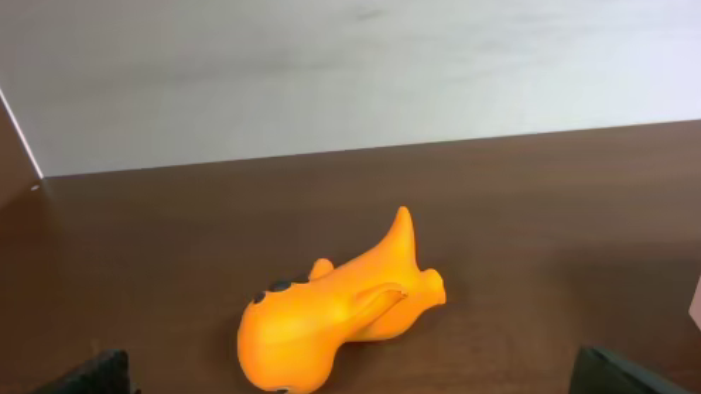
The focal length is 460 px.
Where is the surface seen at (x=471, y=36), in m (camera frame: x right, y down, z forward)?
(0.146, -0.193, 0.553)

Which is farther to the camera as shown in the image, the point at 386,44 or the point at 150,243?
the point at 386,44

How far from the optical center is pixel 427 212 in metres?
0.465

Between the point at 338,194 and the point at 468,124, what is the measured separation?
0.682 feet

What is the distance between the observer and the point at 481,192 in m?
0.485

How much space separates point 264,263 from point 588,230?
0.294 m

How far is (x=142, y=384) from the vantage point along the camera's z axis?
318 mm

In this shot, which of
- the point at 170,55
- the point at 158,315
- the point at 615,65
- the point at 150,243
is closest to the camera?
the point at 158,315

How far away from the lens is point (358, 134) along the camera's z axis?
2.054 ft

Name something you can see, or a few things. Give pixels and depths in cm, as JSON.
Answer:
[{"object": "orange whale-like toy", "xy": [327, 324], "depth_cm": 27.3}]

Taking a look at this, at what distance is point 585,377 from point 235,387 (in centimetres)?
26.7

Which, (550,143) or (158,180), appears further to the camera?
(158,180)

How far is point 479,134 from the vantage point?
60.9cm

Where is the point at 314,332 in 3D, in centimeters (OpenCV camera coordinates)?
(-2.1, 8.0, 27.0)

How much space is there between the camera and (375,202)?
49.7 centimetres

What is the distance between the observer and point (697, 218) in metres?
0.396

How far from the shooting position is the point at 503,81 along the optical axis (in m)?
0.573

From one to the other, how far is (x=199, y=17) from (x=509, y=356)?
20.43 inches
